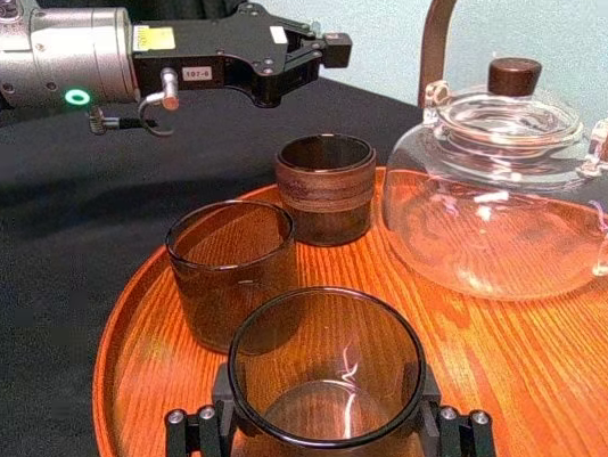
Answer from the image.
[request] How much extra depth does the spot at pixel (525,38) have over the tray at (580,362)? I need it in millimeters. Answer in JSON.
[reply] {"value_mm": 233}
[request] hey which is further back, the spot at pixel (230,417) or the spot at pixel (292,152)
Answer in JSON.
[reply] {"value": "spot at pixel (292,152)"}
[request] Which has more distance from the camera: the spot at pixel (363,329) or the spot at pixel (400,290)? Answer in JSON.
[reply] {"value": "spot at pixel (400,290)"}
